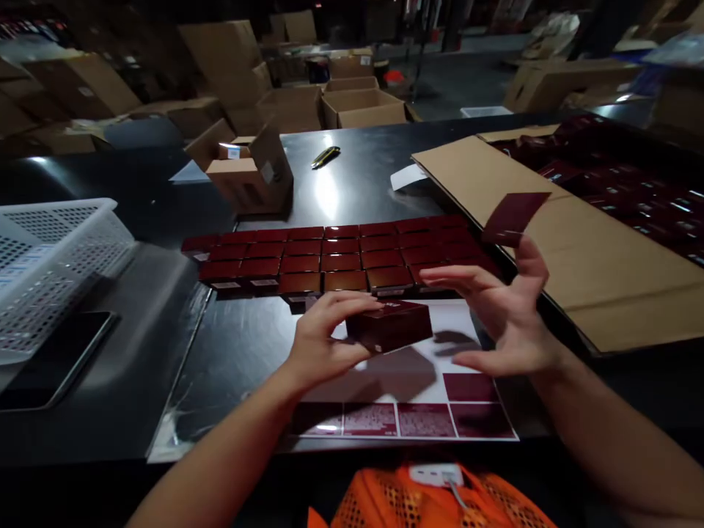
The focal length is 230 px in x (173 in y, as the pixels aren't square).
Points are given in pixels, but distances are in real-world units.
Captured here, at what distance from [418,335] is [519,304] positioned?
0.09 m

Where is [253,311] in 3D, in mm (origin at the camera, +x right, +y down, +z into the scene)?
(-160, 103, 379)

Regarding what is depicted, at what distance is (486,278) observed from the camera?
208 mm

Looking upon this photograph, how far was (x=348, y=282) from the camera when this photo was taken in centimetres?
33.8

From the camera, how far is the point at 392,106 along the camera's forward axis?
1600mm

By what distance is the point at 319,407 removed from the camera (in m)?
0.28

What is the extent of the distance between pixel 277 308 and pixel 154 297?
36.2cm

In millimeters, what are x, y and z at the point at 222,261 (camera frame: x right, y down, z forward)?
(-217, -6, 384)

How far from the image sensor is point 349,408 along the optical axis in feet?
0.92

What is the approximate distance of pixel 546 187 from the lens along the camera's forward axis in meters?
0.41

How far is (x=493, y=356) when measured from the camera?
16.7 cm

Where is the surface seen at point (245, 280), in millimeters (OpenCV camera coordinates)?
(-169, 35, 365)

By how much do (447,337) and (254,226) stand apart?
0.48m

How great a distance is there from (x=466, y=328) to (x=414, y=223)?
24.0cm

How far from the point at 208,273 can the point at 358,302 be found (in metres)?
0.28

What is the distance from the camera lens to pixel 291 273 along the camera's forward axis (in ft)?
1.17

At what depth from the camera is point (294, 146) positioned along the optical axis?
2.647ft
